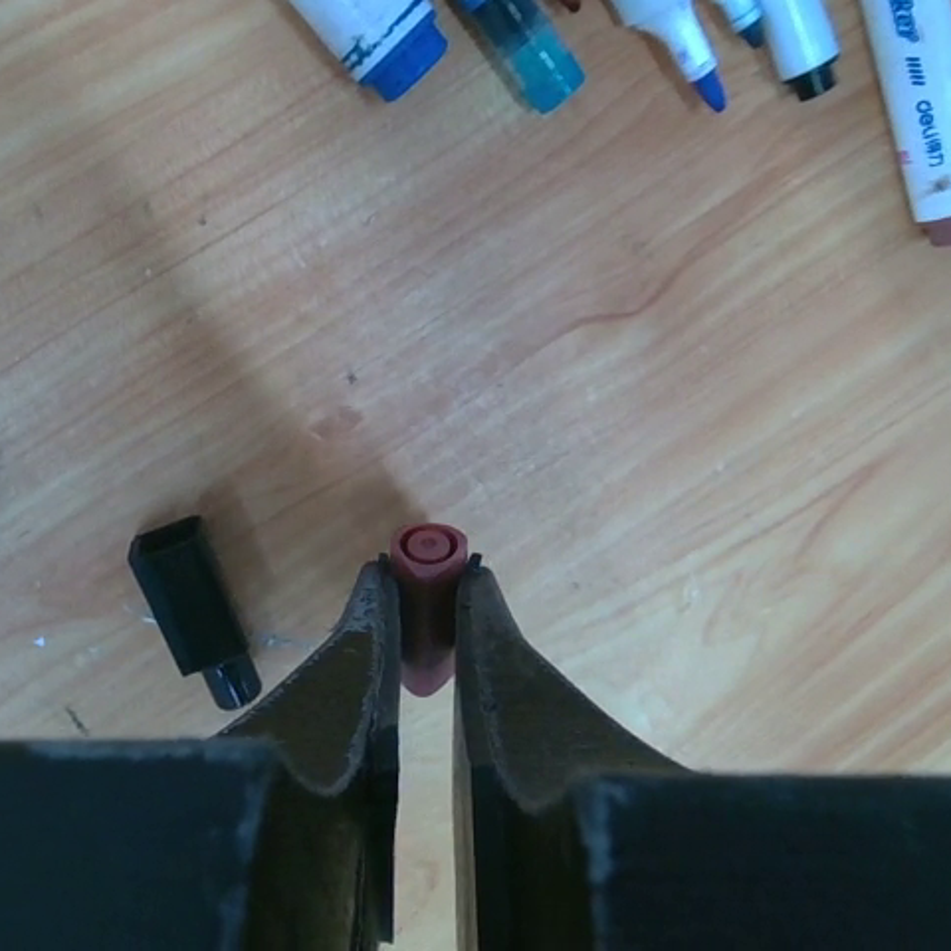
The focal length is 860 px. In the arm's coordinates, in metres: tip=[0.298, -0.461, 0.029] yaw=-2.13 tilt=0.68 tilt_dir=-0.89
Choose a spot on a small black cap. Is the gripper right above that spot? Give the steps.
Small black cap: at (171, 559)
Spot straight below the gripper: (415, 557)
Offset right in the image ≈ -0.043 m
Offset up in the image ≈ 0.007 m
Image right, in the arm's axes = (cos(yaw), sin(yaw)) = (cos(-2.13), sin(-2.13)) = (-0.531, -0.848)
Image up, in the arm's axes = (-sin(yaw), cos(yaw)) = (0.848, -0.531)
Move = offset right × image right + offset up × image up = -0.043 × (-0.531, -0.848) + 0.007 × (0.848, -0.531) = (0.029, 0.033) m
New position = tip + move = (0.298, -0.461) + (0.029, 0.033) = (0.327, -0.428) m
Distance to move = √(0.029² + 0.033²) = 0.044 m
Lined up (within 0.02 m)? 0.044 ≥ 0.02, so no
